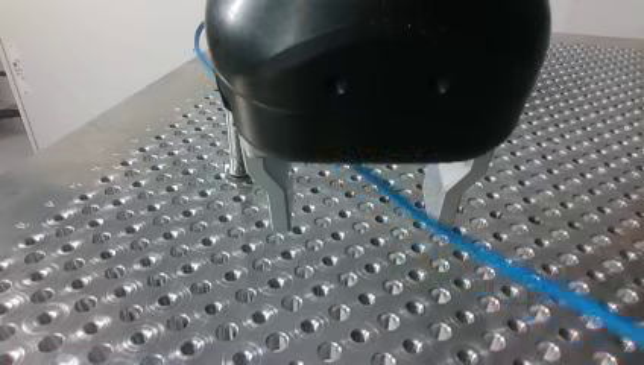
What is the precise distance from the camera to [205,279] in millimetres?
202

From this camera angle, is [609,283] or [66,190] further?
[66,190]

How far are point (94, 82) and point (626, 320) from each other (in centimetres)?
148.4

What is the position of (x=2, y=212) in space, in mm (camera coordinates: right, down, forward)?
(-167, 8, 238)

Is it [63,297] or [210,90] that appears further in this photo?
[210,90]

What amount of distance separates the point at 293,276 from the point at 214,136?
0.155m

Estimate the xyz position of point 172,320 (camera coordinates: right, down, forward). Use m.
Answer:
(-0.061, 0.048, 0.182)

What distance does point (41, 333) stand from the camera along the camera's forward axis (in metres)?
0.174

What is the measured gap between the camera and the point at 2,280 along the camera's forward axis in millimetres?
197

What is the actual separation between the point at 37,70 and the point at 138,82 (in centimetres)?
33.6

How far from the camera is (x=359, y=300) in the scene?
0.196 metres

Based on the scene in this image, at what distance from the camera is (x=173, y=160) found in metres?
0.292

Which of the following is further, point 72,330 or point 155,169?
point 155,169

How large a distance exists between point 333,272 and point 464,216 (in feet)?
0.283

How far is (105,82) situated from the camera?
53.68 inches

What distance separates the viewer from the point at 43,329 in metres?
0.176

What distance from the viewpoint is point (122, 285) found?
197 millimetres
